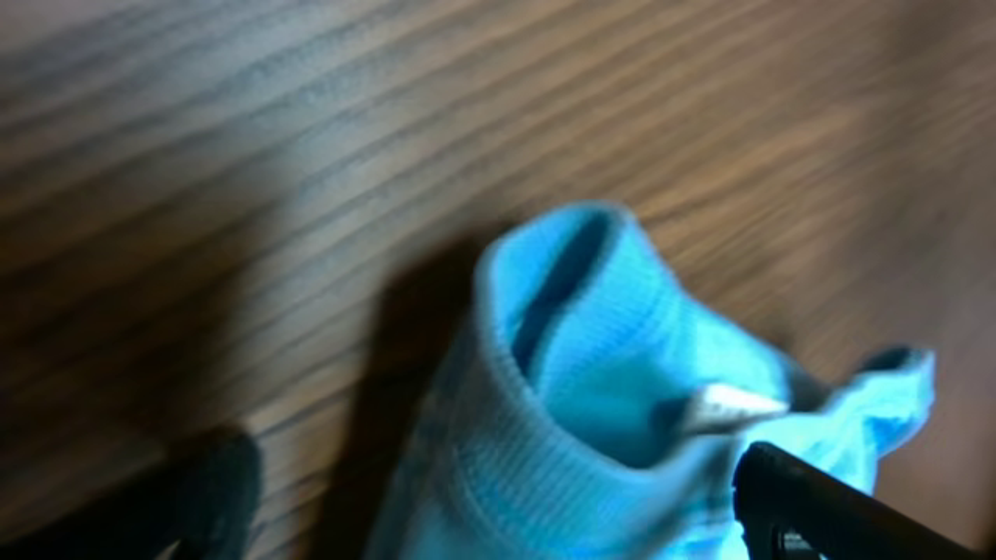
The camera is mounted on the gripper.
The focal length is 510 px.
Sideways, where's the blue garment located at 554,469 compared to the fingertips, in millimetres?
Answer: 11 to the right
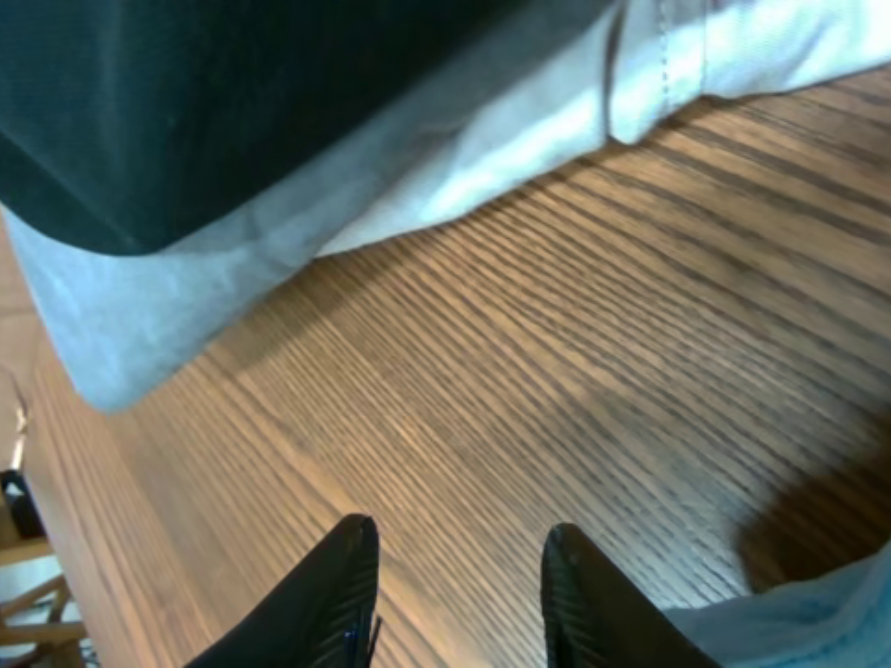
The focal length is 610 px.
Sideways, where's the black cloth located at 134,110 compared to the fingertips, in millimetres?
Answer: 54 to the left
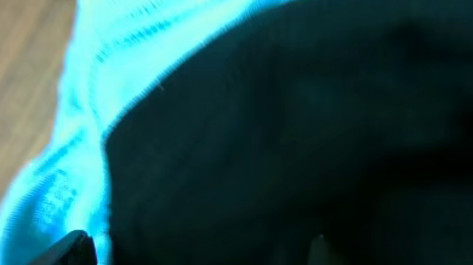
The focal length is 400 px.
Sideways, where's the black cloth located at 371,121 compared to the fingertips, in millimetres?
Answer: 48 to the right
